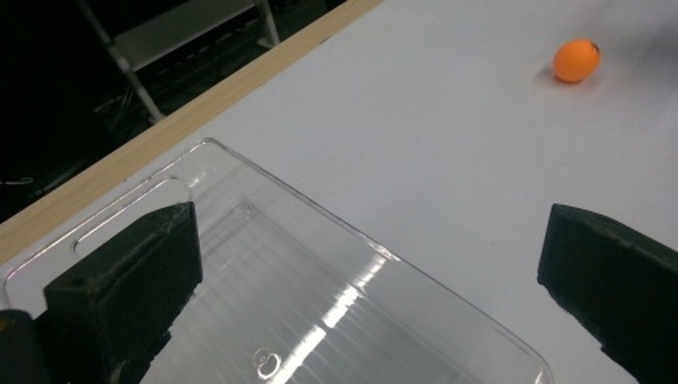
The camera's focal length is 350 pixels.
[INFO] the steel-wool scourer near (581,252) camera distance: no steel-wool scourer in this image
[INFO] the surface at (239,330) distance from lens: 0.25m
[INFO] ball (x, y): (576,61)
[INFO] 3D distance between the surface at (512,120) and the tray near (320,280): 0.25m
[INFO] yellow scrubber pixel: yellow scrubber not visible
